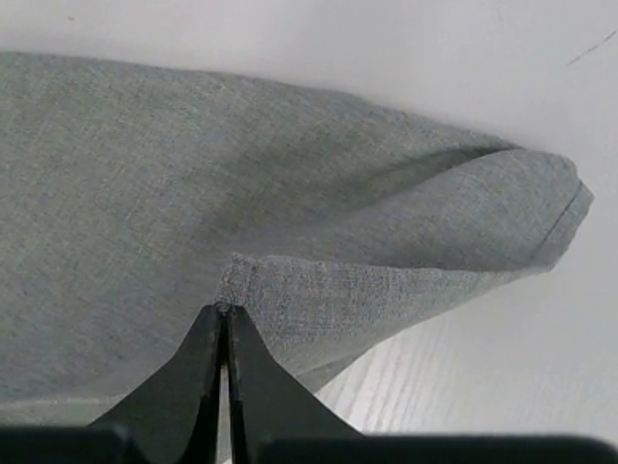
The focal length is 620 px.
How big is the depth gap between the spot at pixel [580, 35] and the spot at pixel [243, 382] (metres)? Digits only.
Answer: 0.246
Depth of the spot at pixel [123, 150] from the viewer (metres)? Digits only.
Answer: 0.306
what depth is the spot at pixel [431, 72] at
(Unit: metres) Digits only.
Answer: 0.331
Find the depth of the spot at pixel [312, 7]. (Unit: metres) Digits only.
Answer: 0.325
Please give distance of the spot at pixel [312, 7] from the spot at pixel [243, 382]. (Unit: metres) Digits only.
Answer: 0.268
